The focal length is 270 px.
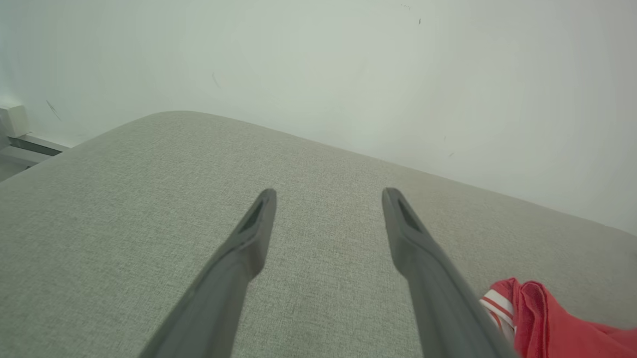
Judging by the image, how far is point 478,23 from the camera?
19.62 inches

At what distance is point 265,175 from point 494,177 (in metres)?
0.588

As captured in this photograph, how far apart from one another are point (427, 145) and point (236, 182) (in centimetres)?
48.4

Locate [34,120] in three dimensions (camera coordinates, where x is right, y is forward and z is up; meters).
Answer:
(-0.813, 0.738, 0.168)

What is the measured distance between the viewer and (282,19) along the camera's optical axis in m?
0.545

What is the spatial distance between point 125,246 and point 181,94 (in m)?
0.528

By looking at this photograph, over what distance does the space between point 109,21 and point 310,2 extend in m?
0.456

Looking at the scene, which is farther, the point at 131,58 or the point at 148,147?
the point at 131,58

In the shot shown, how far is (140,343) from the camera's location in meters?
0.162

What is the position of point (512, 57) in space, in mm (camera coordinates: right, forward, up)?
(392, 516, 247)

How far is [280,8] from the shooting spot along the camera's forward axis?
1.760 feet

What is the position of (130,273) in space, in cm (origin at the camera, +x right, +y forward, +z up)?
(-14.3, 19.6, -7.2)

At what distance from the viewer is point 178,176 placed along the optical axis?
0.301m

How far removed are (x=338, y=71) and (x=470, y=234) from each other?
423mm

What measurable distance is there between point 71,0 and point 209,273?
0.845m

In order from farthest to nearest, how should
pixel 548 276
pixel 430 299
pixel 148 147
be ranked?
pixel 148 147 → pixel 548 276 → pixel 430 299

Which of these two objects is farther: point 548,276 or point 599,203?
point 599,203

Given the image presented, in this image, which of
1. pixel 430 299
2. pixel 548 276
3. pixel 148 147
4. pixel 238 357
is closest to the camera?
pixel 430 299

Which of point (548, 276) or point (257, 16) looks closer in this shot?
point (548, 276)

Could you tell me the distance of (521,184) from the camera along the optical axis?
0.635 m

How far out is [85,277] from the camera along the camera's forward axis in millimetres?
188

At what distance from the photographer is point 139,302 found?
0.181m

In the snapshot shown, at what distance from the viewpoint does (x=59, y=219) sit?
22.5 cm
